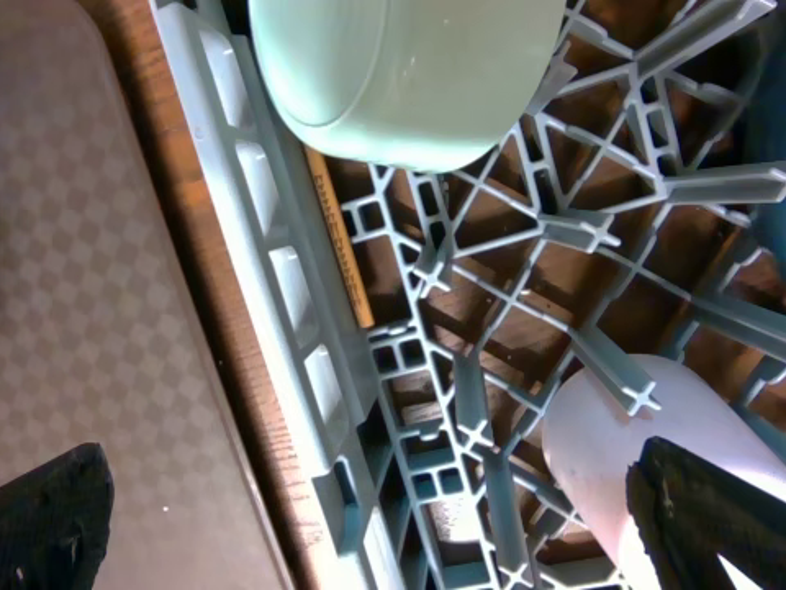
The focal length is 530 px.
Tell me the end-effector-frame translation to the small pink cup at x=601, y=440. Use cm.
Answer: 8.5 cm right, then 5.5 cm down, then 7.9 cm forward
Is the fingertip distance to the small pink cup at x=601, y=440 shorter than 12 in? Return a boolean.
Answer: true
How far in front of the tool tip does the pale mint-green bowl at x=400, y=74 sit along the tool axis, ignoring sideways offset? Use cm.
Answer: roughly 8.6 cm
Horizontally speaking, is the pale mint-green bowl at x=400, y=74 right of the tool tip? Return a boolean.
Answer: true
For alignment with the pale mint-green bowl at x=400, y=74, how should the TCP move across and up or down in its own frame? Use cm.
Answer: 1.0 cm right, then 6.5 cm up
